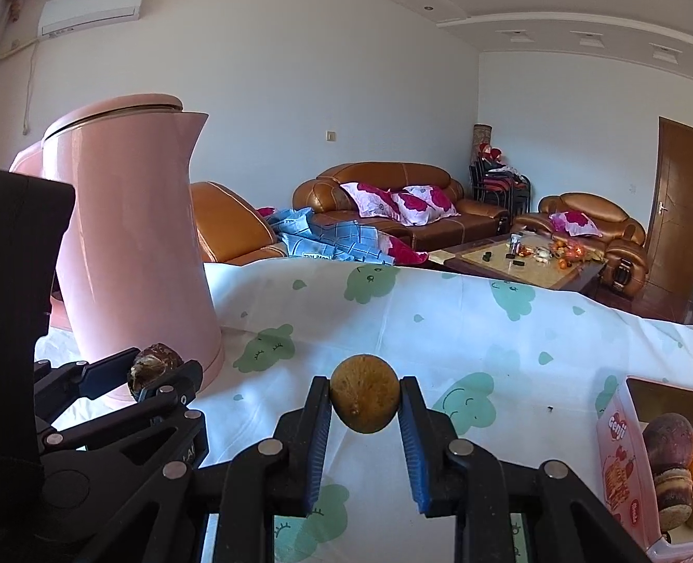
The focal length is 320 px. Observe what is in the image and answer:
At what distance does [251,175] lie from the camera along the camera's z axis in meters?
2.364

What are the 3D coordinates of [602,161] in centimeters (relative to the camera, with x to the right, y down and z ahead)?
(311.3, -156.7, 278.2)

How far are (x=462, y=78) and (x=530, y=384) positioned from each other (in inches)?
181.43

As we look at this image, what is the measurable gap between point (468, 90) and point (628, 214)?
8.821ft

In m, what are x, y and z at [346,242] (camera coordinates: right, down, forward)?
(-0.002, -0.176, 1.446)

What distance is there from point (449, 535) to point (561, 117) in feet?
15.047

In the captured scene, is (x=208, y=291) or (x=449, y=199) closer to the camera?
(x=208, y=291)

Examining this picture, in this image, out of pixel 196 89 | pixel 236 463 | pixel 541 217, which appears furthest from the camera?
pixel 541 217

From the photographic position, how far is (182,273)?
8.54 inches

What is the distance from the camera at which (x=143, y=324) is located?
7.65 inches

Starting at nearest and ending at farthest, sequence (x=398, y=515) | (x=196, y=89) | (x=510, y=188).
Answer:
(x=398, y=515) < (x=196, y=89) < (x=510, y=188)

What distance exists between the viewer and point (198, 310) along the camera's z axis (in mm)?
239

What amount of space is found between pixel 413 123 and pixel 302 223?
266.7cm

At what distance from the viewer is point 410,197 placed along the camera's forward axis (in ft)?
8.644

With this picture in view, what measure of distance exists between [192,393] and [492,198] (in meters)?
4.057

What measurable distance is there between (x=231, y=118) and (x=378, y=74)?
5.313ft

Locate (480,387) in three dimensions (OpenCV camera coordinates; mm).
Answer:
(107, 84, 229)

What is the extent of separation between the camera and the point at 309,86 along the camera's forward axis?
94.57 inches

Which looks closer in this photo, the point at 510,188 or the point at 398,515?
the point at 398,515

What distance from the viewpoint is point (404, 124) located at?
3.182 m

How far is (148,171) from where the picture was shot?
6.82 inches

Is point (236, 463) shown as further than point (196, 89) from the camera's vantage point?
No

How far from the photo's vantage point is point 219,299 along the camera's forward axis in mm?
329
